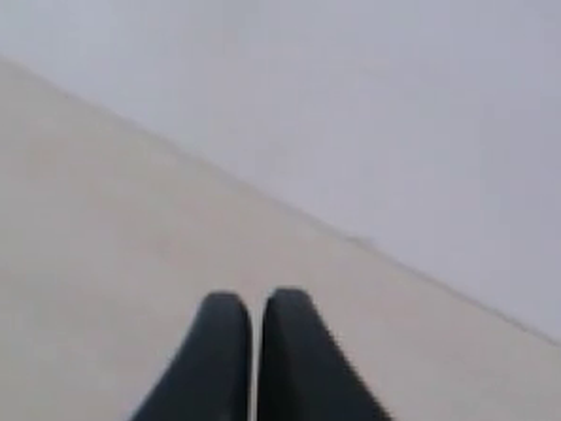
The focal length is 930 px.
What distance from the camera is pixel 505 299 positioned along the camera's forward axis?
2.280ft

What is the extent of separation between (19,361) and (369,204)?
10.80 inches

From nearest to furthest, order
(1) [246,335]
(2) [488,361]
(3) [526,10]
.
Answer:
(1) [246,335], (3) [526,10], (2) [488,361]

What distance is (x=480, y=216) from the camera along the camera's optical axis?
664 mm

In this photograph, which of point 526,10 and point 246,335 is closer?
point 246,335

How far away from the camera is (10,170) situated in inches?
28.59

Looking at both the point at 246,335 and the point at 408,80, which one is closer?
the point at 246,335

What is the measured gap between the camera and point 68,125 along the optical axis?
2.553ft

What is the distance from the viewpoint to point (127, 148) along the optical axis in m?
0.77

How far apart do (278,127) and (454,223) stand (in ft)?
0.49

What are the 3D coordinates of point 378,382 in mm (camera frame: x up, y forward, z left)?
(-114, 639, -65)

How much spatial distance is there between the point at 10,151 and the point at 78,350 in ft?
0.68

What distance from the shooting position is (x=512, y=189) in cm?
63.9

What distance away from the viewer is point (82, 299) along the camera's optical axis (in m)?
0.65

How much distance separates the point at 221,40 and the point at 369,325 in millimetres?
236

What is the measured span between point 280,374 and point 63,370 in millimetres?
529

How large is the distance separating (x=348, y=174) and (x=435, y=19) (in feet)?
0.50

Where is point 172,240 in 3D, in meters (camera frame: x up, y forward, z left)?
(-0.022, 0.700, 0.081)

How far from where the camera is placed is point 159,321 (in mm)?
643

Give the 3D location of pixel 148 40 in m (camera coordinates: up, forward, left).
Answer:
(0.135, 0.729, 0.105)

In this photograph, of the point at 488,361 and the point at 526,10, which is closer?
the point at 526,10

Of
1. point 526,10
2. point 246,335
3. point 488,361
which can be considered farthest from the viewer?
point 488,361

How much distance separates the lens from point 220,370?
9.5cm
